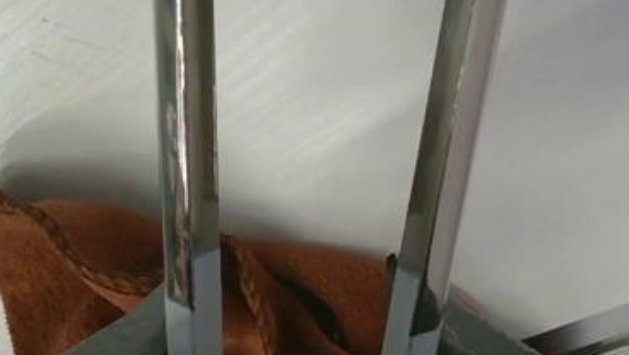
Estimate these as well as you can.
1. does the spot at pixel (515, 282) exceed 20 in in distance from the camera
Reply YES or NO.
NO
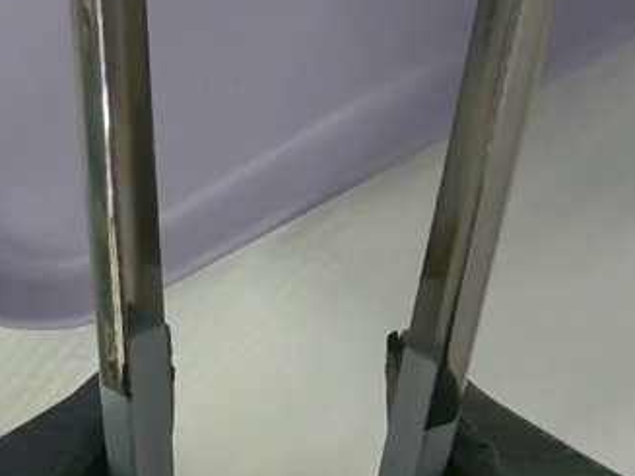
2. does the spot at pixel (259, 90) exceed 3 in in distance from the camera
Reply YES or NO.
YES
